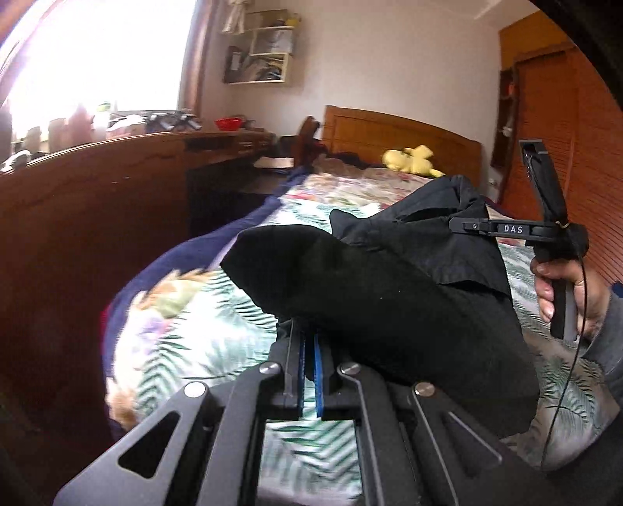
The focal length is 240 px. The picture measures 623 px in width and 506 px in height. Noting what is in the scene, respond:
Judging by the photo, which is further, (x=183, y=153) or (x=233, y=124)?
(x=233, y=124)

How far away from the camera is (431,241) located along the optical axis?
0.23m

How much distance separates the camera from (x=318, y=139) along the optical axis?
1799mm

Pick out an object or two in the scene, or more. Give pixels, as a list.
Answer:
- black garment (389, 296)
- wooden louvred door (576, 148)

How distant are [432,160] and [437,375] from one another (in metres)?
2.04

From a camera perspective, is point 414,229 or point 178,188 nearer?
point 414,229

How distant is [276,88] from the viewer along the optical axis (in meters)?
1.68

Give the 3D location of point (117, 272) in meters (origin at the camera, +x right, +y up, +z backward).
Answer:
(-0.627, -0.043, -0.591)

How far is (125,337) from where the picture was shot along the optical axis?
0.21 meters

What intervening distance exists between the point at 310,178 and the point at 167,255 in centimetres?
93.1

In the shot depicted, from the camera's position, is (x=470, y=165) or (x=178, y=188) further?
(x=470, y=165)

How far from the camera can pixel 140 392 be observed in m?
0.16

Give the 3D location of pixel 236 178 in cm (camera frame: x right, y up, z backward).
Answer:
(-44.0, 48.7, -134.3)

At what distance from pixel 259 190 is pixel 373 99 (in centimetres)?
135.1

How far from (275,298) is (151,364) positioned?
0.19m

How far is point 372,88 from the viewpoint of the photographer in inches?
62.31

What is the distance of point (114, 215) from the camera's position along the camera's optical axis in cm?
55.1

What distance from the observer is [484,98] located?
137.1 cm
